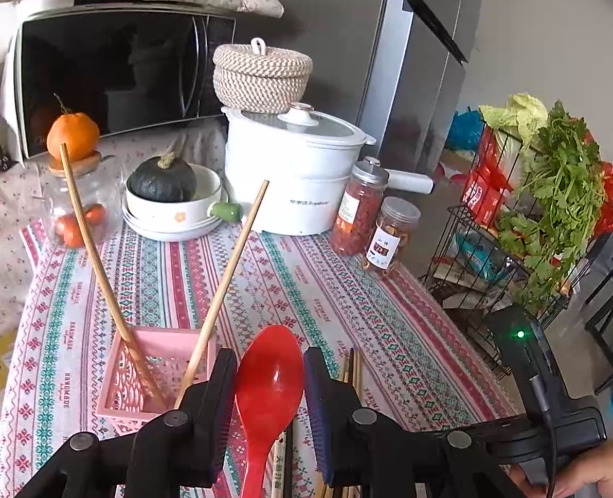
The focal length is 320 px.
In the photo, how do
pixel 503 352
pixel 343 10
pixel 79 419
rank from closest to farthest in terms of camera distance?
1. pixel 503 352
2. pixel 79 419
3. pixel 343 10

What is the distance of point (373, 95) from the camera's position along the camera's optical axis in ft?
2.220

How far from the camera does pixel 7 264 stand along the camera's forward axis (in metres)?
0.417

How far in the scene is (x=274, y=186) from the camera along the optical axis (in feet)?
1.546

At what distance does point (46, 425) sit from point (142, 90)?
58.5 cm

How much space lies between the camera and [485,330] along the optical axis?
1.900ft

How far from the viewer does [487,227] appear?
0.537 meters

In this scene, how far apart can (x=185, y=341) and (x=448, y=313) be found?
590 mm

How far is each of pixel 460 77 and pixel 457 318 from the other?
1.111 meters

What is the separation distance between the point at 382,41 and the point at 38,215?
0.825m

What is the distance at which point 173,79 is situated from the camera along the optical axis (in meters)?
0.548

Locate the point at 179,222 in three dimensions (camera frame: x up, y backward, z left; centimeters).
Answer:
(4.1, -42.9, 18.2)

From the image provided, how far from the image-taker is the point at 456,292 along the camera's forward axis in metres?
0.635

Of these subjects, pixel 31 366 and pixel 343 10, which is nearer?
pixel 31 366

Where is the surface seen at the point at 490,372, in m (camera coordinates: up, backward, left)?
(-0.170, -0.378, -0.274)

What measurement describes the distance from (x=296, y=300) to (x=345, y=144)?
0.782 ft

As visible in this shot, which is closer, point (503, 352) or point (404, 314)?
point (503, 352)

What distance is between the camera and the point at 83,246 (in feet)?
1.304

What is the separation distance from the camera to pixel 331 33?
0.660 metres

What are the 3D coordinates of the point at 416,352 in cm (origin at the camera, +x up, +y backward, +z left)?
(-13.4, -38.6, -15.0)

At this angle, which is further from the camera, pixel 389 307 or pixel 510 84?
pixel 510 84

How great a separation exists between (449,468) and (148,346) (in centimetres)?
22.8

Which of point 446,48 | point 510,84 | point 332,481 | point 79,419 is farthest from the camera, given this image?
point 510,84
